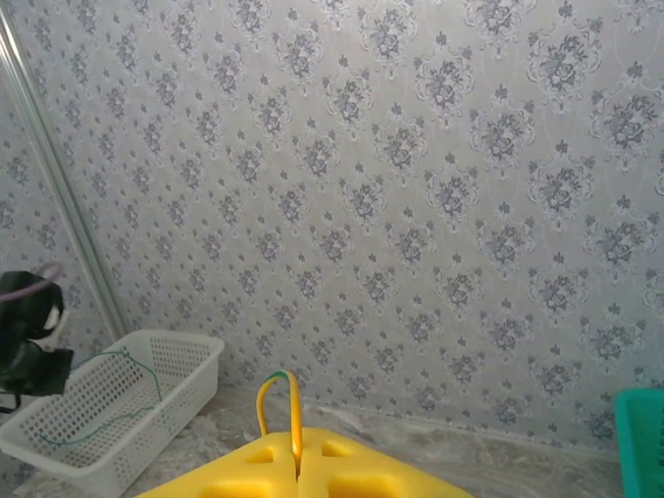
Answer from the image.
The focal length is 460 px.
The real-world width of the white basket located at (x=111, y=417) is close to 349 millimeters.
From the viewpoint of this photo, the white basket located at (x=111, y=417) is 887 millimeters away.
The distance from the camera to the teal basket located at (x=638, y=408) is 536 millimeters.
